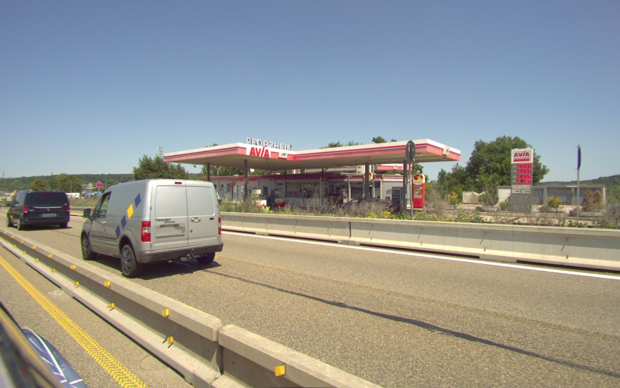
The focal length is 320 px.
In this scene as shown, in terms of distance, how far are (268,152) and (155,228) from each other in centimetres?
2149

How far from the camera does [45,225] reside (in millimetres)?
14672

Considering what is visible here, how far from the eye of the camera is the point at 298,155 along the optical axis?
28.5 m

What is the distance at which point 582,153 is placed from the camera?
9435 mm

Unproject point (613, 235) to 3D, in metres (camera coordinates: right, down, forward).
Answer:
(5.81, 0.78, 6.07)

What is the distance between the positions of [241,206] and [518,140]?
60.7 metres

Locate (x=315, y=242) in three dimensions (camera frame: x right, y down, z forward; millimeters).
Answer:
(316, 1552, 10345)

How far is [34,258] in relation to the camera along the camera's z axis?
7.09m

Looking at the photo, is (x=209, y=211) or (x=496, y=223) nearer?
(x=209, y=211)

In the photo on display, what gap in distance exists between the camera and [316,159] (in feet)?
89.1

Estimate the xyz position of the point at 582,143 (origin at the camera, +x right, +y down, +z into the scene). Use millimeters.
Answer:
(8086, -1391, 9390)

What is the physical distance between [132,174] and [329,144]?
4014 cm

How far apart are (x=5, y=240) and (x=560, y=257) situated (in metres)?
15.0

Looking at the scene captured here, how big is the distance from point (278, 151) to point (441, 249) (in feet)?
68.3

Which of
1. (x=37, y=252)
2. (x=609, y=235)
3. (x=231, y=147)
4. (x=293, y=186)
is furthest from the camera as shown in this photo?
(x=293, y=186)

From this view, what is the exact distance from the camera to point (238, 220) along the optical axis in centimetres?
604

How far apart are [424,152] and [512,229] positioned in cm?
1510

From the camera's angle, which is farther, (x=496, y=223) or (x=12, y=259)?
(x=12, y=259)

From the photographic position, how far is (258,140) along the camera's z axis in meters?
26.2

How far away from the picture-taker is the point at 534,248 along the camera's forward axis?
6.89 meters

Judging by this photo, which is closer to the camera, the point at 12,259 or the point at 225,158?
the point at 12,259

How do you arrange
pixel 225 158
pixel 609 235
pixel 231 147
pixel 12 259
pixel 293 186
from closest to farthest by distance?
pixel 609 235, pixel 12 259, pixel 231 147, pixel 225 158, pixel 293 186

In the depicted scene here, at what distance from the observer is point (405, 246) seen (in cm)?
865
